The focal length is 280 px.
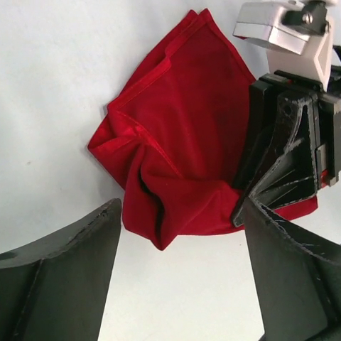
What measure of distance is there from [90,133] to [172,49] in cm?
10.8

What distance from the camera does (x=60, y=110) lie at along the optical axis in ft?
0.65

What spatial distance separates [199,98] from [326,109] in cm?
11.2

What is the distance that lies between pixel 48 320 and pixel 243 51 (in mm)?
305

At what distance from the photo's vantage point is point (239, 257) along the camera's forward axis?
0.27 meters

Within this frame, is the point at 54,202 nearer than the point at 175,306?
Yes

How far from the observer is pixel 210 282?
252mm

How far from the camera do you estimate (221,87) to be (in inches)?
10.75

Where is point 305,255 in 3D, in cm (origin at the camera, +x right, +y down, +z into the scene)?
(3.7, 2.3, 7.2)

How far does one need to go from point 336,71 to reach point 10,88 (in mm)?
242

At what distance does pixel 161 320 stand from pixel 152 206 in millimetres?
96

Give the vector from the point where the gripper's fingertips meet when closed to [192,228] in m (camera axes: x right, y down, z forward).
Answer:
(0.011, 0.028, 0.068)

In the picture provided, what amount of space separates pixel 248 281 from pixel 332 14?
41.1 centimetres

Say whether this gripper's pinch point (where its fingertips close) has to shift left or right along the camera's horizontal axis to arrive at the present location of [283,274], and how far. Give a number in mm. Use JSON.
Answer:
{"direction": "right", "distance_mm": 31}

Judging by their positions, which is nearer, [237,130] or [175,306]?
[175,306]

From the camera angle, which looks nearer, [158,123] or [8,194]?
[8,194]

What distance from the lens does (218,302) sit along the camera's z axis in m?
0.26

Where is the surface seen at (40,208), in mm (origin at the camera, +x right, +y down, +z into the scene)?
(-86, 25, 186)

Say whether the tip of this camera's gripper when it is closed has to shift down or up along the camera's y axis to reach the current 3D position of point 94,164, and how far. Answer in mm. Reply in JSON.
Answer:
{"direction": "up", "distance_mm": 22}

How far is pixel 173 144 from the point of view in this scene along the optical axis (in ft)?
0.79

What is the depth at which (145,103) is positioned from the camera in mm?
229

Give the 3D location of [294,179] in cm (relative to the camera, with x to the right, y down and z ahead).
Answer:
(10.3, 0.7, 22.2)

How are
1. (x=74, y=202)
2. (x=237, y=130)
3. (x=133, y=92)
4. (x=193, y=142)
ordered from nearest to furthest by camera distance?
(x=74, y=202) → (x=133, y=92) → (x=193, y=142) → (x=237, y=130)

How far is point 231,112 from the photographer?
0.909ft

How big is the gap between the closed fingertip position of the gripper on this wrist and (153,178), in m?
0.07

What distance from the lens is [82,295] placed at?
0.09 metres

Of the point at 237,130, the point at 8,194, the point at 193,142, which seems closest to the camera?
the point at 8,194
